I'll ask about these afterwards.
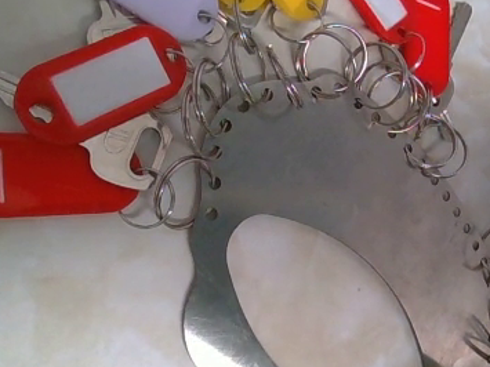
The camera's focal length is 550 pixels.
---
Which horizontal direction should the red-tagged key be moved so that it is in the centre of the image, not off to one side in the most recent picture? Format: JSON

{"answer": "right"}

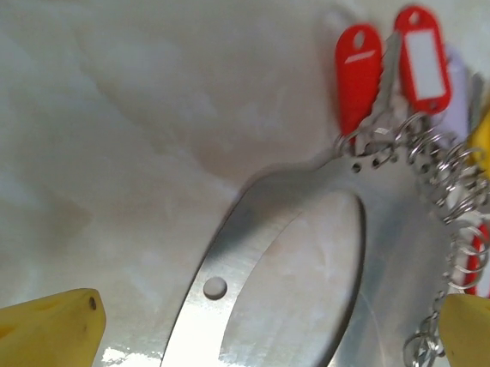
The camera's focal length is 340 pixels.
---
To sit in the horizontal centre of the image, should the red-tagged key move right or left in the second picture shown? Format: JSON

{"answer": "left"}

